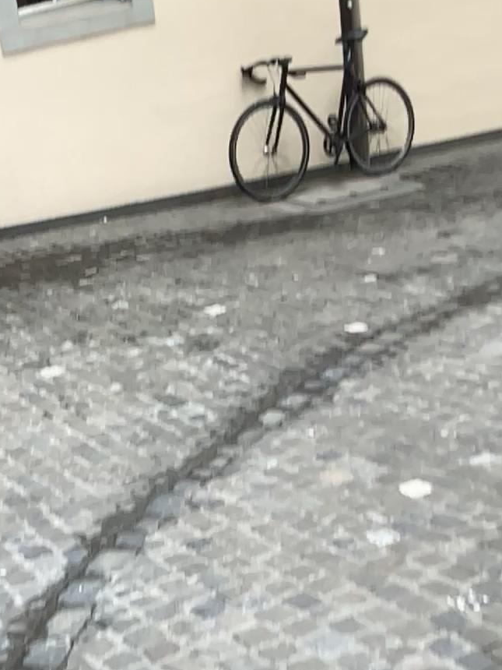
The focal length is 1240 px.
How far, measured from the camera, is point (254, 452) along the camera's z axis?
4136mm

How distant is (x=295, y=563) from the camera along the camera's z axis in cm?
347

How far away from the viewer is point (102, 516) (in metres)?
3.83

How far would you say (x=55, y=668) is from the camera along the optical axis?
9.79ft

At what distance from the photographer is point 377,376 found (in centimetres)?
462

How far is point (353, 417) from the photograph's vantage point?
4.30 m

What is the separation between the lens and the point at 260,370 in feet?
15.8

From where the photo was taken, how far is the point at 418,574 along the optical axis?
10.9 feet
